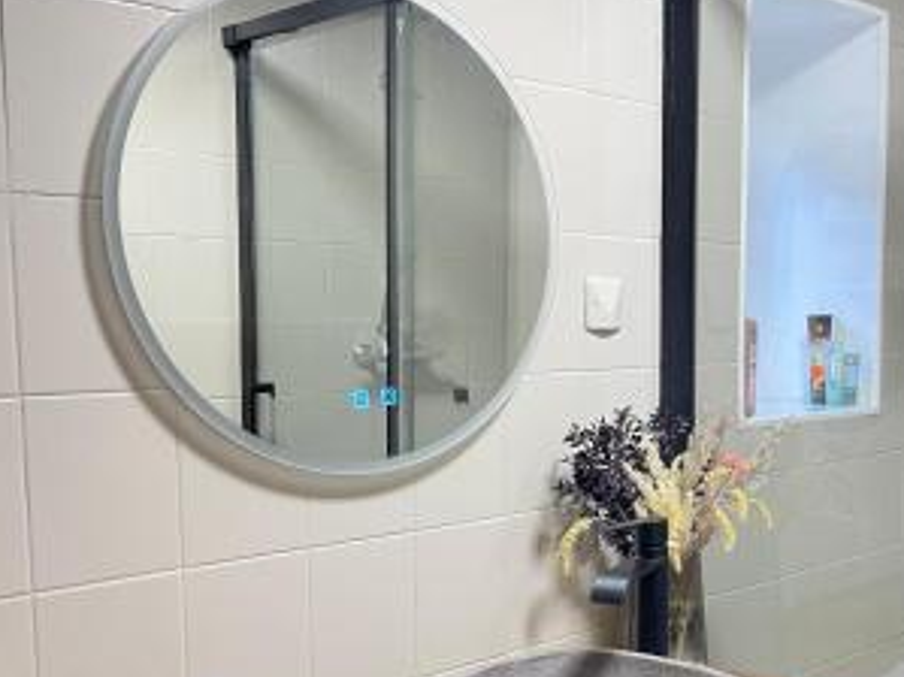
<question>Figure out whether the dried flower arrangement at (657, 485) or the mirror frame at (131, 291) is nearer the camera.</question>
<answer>the mirror frame</answer>
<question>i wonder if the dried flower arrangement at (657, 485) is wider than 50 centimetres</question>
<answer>nope</answer>
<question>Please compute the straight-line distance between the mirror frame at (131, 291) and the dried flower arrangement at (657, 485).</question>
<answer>29.7 inches</answer>
